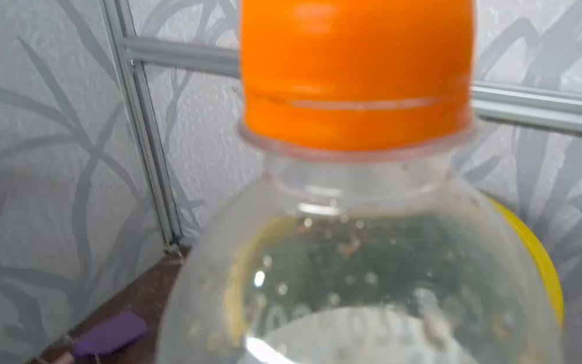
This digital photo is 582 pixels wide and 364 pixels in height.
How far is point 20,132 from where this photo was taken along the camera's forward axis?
0.684 metres

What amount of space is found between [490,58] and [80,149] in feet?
2.263

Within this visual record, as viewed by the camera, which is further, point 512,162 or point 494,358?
point 512,162

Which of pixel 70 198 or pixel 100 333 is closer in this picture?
pixel 100 333

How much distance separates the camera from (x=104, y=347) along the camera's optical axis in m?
0.673

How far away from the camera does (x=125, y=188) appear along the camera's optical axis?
0.851 m

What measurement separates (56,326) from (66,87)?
40.1 cm

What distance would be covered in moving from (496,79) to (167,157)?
653mm

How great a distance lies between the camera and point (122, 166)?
0.833m

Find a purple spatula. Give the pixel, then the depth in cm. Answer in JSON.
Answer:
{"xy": [111, 335], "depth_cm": 69.4}

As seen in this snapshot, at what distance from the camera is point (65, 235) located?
0.780m

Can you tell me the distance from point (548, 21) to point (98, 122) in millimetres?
736

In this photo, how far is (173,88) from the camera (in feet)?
2.477

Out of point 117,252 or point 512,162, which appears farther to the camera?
point 117,252

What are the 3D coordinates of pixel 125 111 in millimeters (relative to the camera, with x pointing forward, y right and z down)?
(804, -308, -131)

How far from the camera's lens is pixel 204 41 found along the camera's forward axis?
26.12 inches

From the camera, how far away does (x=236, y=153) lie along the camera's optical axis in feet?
2.421

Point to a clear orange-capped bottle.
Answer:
(356, 271)

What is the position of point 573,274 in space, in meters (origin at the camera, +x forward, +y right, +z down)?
(0.467, 0.362, 0.112)
